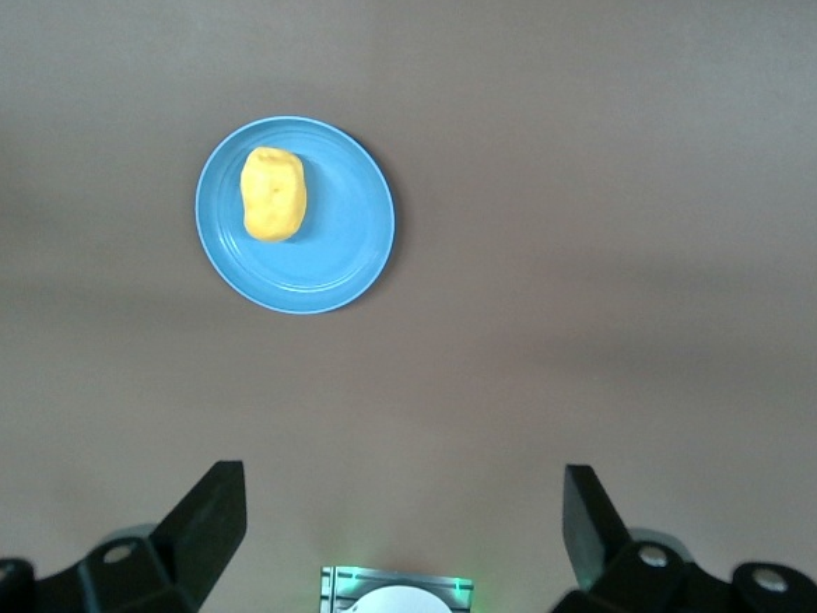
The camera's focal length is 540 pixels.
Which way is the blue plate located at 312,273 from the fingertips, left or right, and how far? About 125 millimeters to the left.
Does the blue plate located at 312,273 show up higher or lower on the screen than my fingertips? In the picture, the blue plate located at 312,273 appears higher than the fingertips.
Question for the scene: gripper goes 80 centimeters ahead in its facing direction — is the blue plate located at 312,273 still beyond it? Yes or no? No
